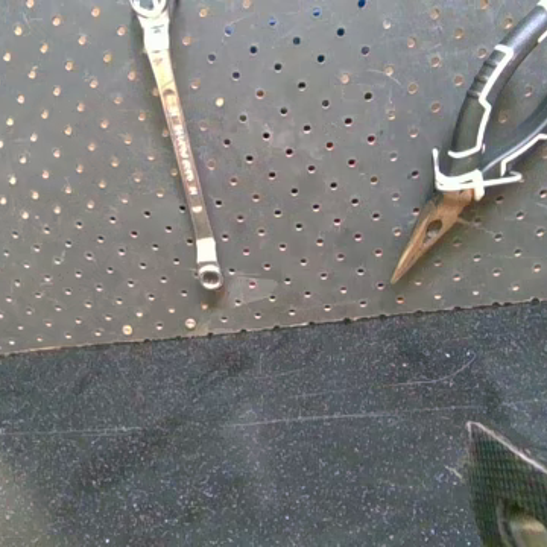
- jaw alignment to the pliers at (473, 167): 13.4 centimeters right / 0.4 centimeters up
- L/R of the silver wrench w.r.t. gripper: left
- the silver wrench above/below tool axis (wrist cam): 7.8 centimeters up
